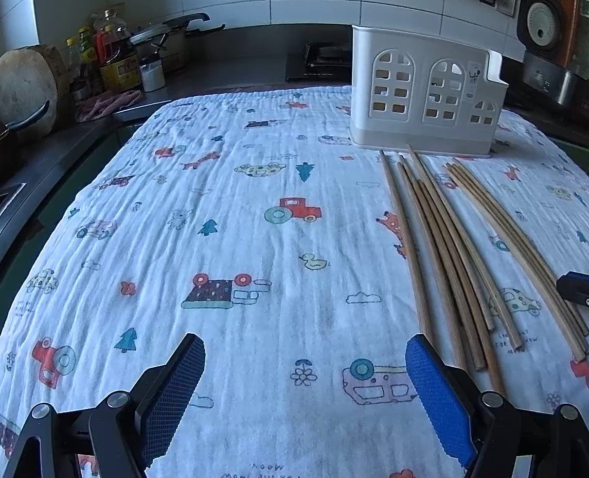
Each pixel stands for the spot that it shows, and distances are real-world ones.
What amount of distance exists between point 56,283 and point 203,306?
5.68 inches

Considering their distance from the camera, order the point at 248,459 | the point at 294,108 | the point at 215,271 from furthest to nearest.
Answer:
the point at 294,108 > the point at 215,271 > the point at 248,459

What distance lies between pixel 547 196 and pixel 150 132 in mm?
569

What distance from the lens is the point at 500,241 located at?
214mm

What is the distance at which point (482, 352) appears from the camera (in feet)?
0.477

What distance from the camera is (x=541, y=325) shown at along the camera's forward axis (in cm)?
15.1

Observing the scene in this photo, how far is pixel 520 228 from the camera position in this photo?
22.5 cm

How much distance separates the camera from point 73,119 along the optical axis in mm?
599

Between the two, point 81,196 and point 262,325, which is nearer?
point 262,325

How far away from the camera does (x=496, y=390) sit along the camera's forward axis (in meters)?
0.125

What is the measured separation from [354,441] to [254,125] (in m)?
0.390

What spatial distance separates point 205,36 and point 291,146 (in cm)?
92.7

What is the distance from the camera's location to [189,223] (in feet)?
0.796

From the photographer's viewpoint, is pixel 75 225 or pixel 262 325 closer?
pixel 262 325

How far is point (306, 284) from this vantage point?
0.631 feet

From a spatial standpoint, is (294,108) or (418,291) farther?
(294,108)

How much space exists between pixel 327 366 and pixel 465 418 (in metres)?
0.099

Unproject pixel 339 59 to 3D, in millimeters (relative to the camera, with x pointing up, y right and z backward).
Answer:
(523, 123, -749)

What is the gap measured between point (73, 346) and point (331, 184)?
0.251 m

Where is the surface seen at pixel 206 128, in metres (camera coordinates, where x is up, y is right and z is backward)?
(0.163, -0.129, -0.406)

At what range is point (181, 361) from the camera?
0.088 meters

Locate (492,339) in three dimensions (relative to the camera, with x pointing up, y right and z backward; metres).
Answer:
(-0.062, 0.125, -0.151)

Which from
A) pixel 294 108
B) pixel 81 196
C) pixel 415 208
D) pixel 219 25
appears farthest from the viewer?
pixel 219 25
